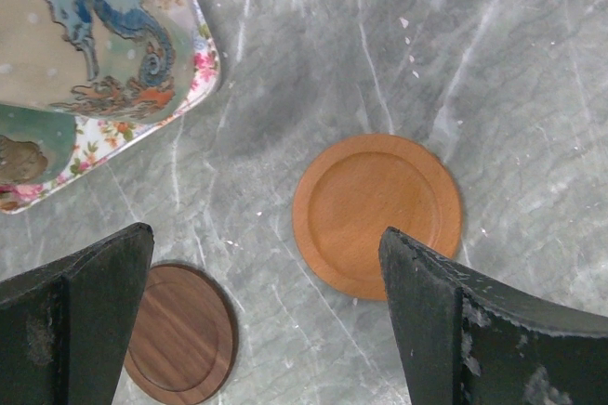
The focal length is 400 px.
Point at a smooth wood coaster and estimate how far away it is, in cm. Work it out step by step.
Pixel: (377, 184)
Edges: (304, 257), (443, 168)
Size in the image = √((443 − 304)² + (257 − 168)²) = 165 px
Actual size ≈ 8.8 cm
Depth = focal length × actual size / size in the image = 400 × 8.8 / 165 = 21.3 cm
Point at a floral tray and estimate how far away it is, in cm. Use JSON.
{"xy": [104, 137], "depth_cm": 28.7}
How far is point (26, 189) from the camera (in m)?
0.312
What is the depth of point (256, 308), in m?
0.245
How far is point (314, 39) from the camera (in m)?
0.239
